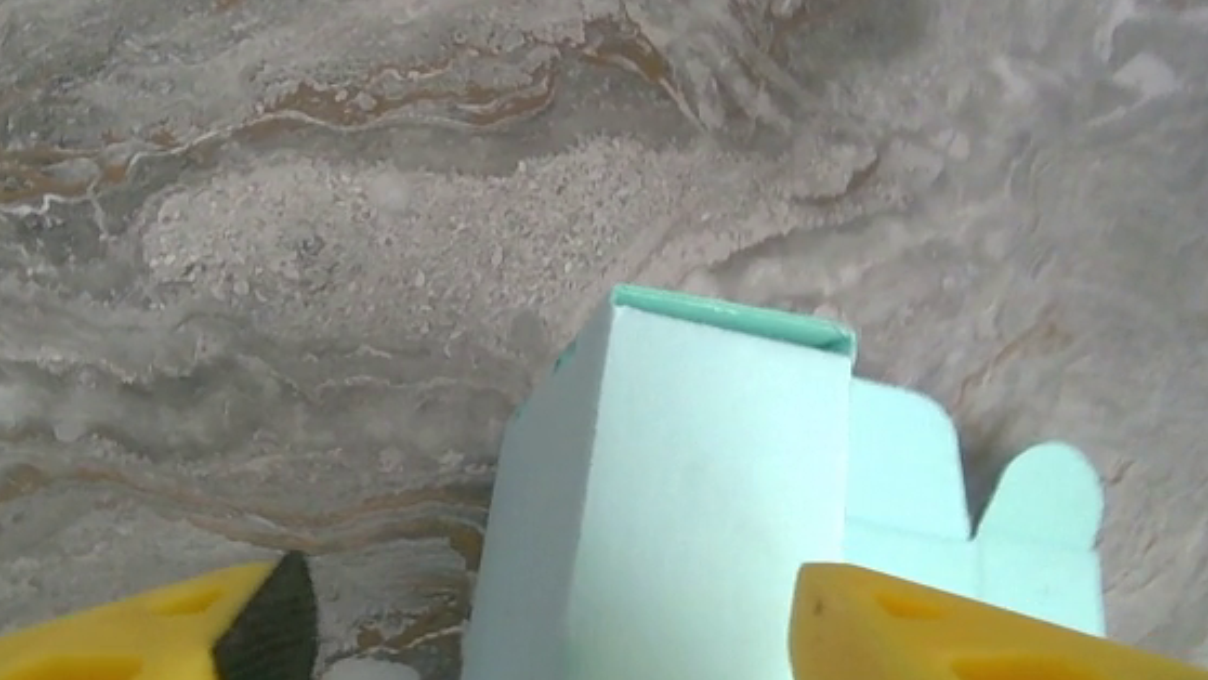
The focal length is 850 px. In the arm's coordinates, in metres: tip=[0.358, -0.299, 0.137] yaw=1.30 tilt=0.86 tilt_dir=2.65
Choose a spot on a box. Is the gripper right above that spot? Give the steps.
Box: pixel (698, 529)
Spot straight below the gripper: (421, 625)
Error right in the image ≈ 0.026 m
Error up in the image ≈ 0.011 m
Image right, in the arm's axes = (cos(yaw), sin(yaw)) = (cos(1.30), sin(1.30)) = (0.267, 0.964)
Image up, in the arm's axes = (-sin(yaw), cos(yaw)) = (-0.964, 0.267)
Move = error right * image right + error up * image up = 0.026 * (0.267, 0.964) + 0.011 * (-0.964, 0.267) = (-0.004, 0.028) m
Goal = tip + move = (0.358, -0.299) + (-0.004, 0.028) = (0.354, -0.271) m
Length of the move = sqrt((-0.004)^2 + 0.028^2) = 0.028 m
Lined up (within 0.02 m)? 0.028 >= 0.02, so no
